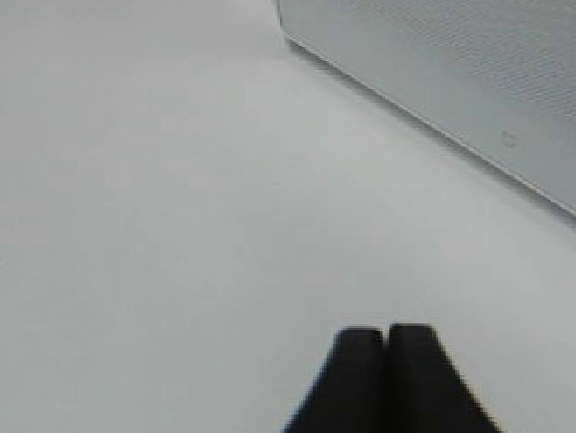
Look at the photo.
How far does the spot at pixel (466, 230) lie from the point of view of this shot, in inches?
17in
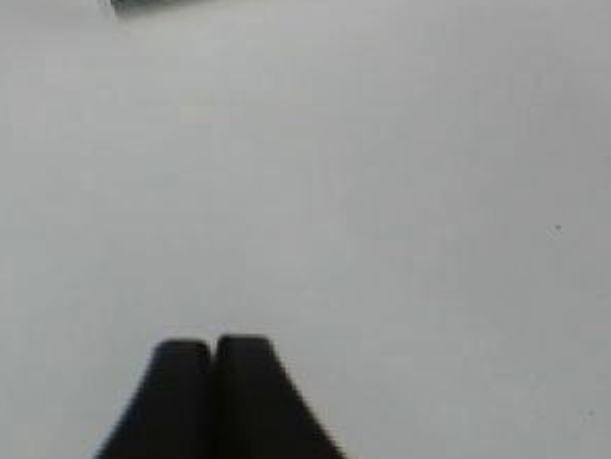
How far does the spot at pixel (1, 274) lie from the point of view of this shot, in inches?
17in
